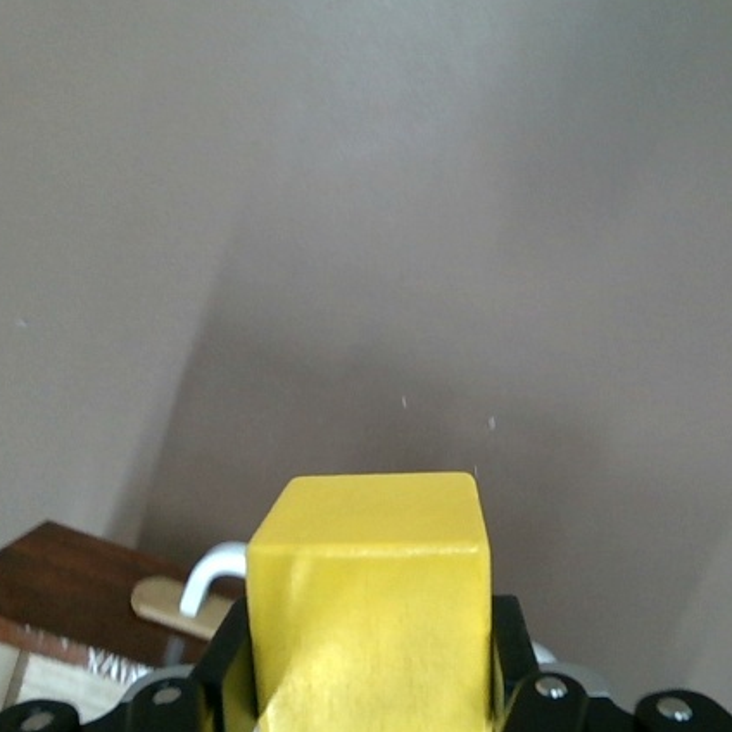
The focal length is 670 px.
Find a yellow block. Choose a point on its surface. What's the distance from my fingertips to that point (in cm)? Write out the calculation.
Where the fingertips would meet: pixel (376, 627), depth ≈ 16.4 cm
Yellow block: pixel (368, 567), depth ≈ 13.1 cm
Ahead = object depth - fingertip depth = 13.1 - 16.4 = -3.3 cm
Right of the fingertips ≈ 0.1 cm
Down from the fingertips ≈ -2.4 cm
Total distance = √(ahead² + right² + down²) = √((-3.3)² + 0.1² + (-2.4)²) = 4.1 cm
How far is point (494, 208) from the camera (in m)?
0.387
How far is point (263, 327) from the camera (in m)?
0.400
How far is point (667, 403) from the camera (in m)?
0.409
